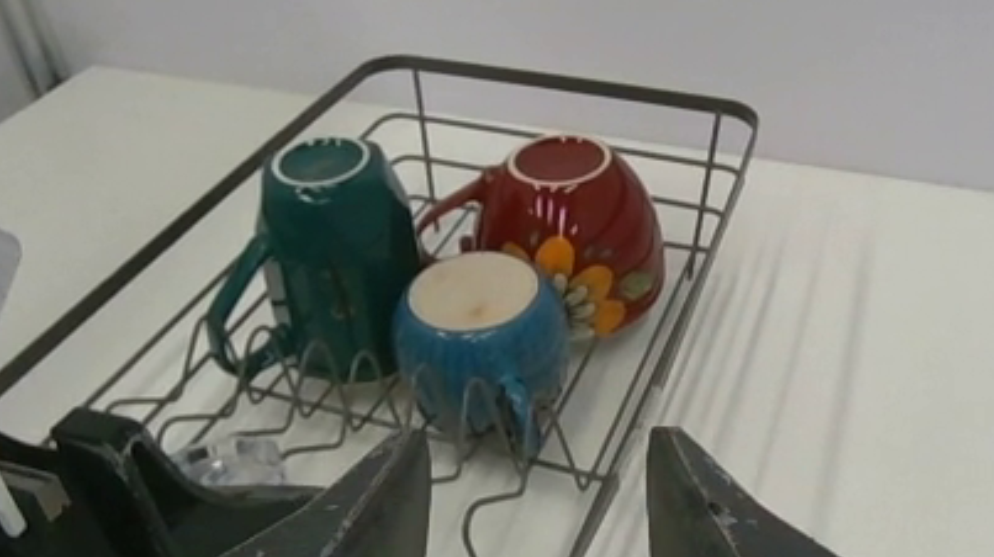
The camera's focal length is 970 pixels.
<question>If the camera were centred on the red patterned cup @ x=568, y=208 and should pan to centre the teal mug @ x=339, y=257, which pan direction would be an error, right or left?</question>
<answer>right</answer>
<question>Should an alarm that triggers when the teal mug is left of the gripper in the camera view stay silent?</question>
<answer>no</answer>
